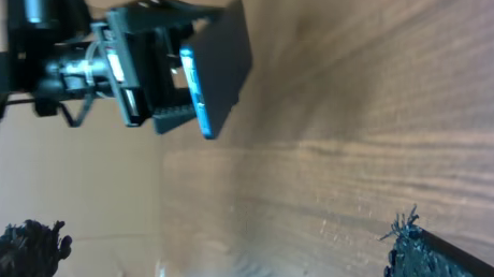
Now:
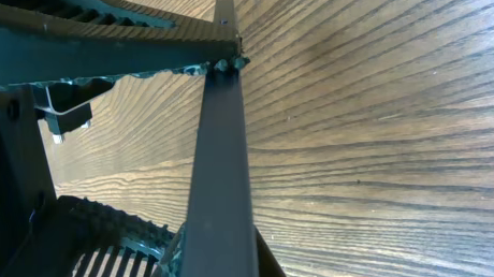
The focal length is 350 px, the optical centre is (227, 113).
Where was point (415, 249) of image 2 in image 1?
out of view
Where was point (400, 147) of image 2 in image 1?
[493, 152]
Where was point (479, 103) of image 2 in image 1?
out of view
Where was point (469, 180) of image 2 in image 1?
out of view
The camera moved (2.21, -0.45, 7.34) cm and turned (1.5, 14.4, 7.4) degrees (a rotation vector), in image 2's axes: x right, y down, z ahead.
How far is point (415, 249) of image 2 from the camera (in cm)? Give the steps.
In image 1: out of view, so can't triangulate
Estimated depth ≈ 17.3 cm
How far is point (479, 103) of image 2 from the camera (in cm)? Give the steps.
In image 1: out of view, so can't triangulate
Estimated depth ≈ 14.9 cm
